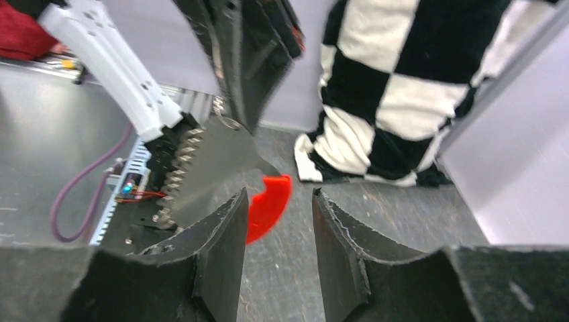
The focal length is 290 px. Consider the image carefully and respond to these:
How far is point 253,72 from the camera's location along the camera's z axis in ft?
0.661

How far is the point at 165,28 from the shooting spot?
0.650 meters

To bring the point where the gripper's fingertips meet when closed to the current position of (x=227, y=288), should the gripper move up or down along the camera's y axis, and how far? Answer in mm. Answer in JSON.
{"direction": "down", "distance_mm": 23}

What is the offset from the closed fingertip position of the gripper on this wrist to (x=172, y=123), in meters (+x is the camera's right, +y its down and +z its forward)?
(-0.166, -0.075, 0.289)

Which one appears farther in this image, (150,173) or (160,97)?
(150,173)

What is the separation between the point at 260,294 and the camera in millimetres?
457

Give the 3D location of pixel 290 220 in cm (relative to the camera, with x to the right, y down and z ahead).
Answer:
(1.5, 11.5, 57.3)

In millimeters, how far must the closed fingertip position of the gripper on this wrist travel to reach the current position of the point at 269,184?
49

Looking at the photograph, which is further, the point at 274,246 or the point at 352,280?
the point at 274,246

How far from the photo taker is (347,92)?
0.602 m

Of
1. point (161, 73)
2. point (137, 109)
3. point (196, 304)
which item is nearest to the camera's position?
point (196, 304)

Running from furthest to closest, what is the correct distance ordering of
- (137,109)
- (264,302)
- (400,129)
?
(400,129)
(264,302)
(137,109)

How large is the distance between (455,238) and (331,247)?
0.720 metres

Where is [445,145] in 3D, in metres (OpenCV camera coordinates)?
(0.507, -0.052, 0.902)

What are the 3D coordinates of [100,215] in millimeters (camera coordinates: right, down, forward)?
(-294, 87, 465)

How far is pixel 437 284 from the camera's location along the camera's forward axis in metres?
0.035

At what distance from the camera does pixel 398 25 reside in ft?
1.534

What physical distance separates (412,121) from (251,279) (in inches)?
16.94

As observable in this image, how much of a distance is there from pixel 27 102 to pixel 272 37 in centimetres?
61.4

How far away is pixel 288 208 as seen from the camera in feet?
1.936

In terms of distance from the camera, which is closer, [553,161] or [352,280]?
[352,280]

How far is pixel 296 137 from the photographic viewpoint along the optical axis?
0.761 meters

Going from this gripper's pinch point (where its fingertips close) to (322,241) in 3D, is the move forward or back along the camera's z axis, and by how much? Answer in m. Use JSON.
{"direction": "back", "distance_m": 0.043}

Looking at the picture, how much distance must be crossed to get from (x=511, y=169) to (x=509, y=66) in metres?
0.261

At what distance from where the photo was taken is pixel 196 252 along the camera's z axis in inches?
2.78

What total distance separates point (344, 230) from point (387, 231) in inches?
23.13

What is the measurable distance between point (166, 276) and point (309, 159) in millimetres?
646
